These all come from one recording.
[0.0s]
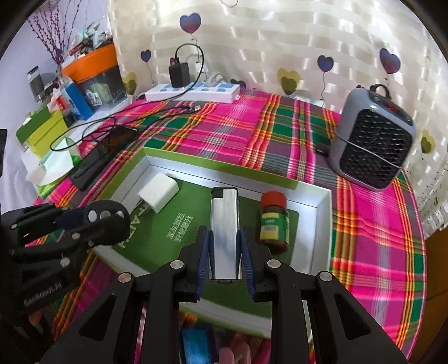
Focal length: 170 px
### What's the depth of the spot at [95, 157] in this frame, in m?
0.252 metres

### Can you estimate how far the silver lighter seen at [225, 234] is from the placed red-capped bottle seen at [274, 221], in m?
0.047 metres

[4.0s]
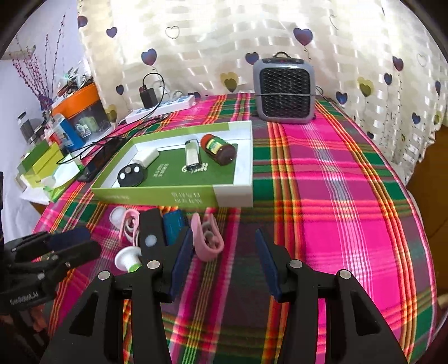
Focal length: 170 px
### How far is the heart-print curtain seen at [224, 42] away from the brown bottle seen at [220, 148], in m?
0.424 metres

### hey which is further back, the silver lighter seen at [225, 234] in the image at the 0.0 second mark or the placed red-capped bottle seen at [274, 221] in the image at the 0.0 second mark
the placed red-capped bottle

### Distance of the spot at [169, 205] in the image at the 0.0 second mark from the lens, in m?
0.192 metres

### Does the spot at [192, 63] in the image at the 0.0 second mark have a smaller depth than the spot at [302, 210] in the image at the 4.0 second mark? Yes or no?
no

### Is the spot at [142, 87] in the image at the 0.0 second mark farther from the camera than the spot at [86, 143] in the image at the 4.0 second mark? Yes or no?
no

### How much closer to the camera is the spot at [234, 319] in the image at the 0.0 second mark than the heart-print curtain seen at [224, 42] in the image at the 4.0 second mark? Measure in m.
0.269 metres

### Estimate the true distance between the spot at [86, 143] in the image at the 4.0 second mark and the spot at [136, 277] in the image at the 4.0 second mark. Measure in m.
0.730 metres

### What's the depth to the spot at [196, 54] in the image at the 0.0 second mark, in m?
0.367 metres

